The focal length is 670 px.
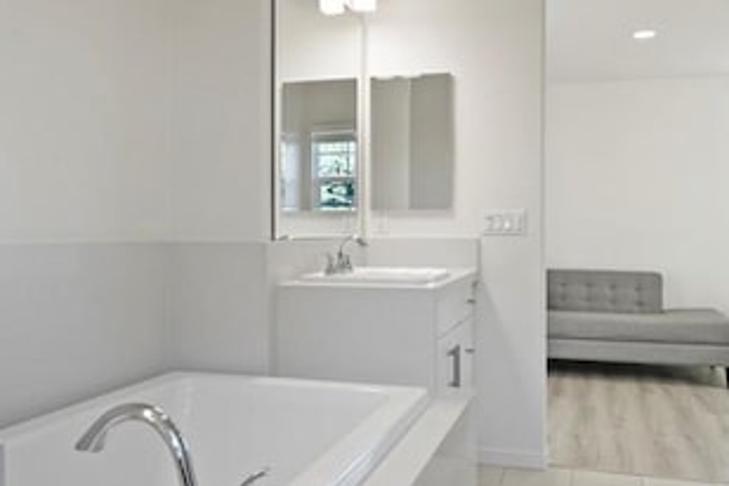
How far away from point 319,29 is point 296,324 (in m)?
1.21

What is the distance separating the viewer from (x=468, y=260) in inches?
120

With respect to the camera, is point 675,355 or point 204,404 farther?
point 675,355

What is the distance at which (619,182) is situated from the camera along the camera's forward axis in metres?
5.76

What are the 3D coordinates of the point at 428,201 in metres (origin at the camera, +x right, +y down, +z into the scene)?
(0.30, -0.20, 3.14)

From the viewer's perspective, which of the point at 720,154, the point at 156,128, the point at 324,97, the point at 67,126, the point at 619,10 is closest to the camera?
the point at 67,126

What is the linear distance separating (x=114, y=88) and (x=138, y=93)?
121mm

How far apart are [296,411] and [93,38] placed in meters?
1.26

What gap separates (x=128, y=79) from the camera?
2180 mm

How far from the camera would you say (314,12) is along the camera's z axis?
269cm

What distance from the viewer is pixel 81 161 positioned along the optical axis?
1.97 m

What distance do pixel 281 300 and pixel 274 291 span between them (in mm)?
43

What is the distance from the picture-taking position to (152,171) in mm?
2295

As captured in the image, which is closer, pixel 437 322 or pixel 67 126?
pixel 67 126

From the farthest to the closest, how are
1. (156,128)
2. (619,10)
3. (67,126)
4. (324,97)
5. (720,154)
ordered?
(720,154)
(619,10)
(324,97)
(156,128)
(67,126)

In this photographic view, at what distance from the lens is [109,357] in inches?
83.2

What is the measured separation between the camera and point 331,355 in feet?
7.73

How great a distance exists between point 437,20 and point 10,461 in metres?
2.46

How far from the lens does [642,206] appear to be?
5.70m

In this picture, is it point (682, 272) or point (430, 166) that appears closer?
point (430, 166)

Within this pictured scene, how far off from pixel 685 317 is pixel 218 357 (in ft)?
12.7

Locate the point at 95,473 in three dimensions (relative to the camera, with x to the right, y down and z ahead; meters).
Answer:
(-0.67, 0.58, 1.75)

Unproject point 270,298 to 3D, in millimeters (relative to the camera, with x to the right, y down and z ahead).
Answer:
(-318, 186, 2327)
